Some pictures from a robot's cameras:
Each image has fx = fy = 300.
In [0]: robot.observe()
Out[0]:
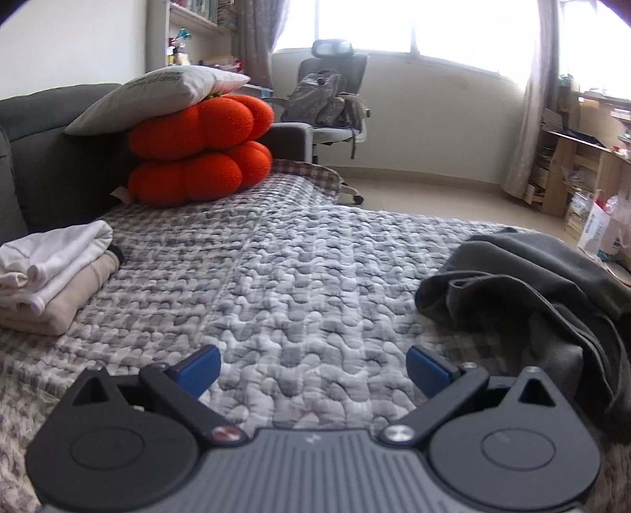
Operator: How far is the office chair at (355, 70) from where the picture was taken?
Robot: The camera is 148.0 cm from the office chair at (355, 70).
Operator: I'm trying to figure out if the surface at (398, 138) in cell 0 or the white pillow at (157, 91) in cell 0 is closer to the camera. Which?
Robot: The white pillow at (157, 91) in cell 0, I think.
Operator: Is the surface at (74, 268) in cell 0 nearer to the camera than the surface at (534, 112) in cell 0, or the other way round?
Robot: I'd say the surface at (74, 268) in cell 0.
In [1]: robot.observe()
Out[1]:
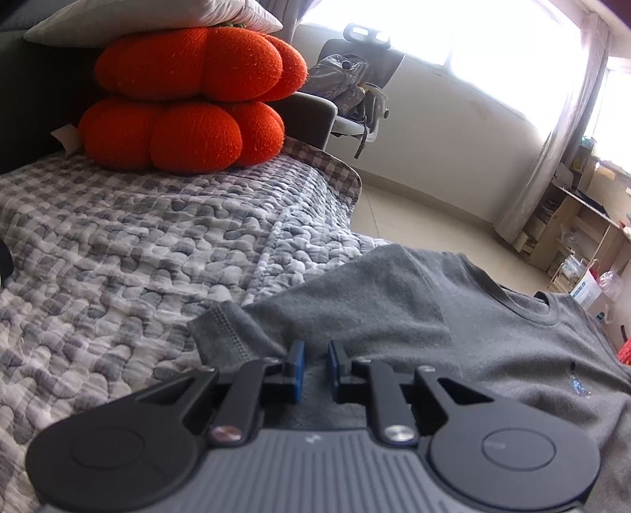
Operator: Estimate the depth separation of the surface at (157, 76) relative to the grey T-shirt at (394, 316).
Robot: Just about 8.3 cm.
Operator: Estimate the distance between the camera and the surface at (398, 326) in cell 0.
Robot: It's about 25.4 cm away.
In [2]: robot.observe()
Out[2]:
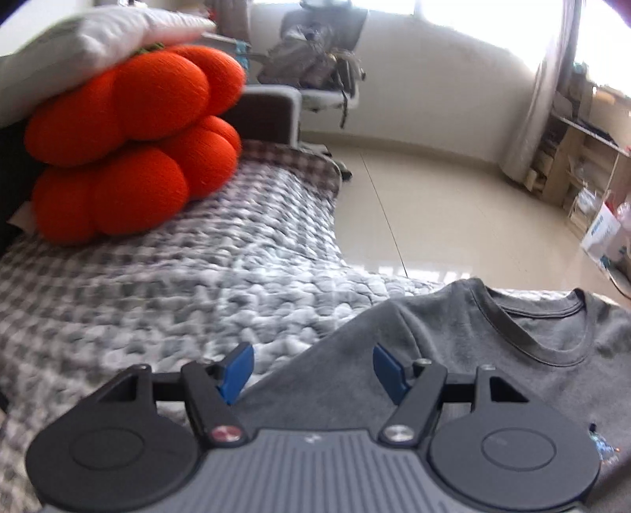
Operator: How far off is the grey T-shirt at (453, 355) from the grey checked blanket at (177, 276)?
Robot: I'd say 25.2 cm.
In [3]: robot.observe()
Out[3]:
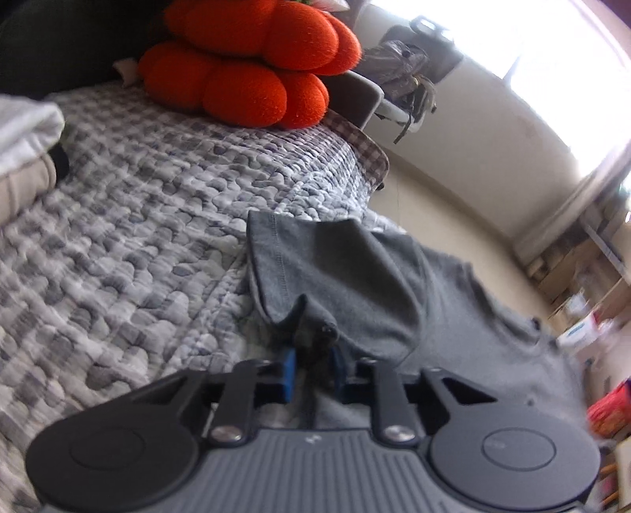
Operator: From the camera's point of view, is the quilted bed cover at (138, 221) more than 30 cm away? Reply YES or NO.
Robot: NO.
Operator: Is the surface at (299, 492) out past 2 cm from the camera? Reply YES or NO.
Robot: YES.
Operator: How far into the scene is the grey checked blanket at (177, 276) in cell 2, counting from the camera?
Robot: The grey checked blanket at (177, 276) in cell 2 sits about 26.3 cm away.
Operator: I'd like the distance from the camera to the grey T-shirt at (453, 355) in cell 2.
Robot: The depth is 20.6 cm.
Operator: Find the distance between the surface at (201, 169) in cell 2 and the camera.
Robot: 35.4 cm.
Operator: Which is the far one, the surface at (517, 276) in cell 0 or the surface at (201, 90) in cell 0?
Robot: The surface at (201, 90) in cell 0 lies farther out.
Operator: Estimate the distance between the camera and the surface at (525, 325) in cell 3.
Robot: Maybe 33.6 cm.
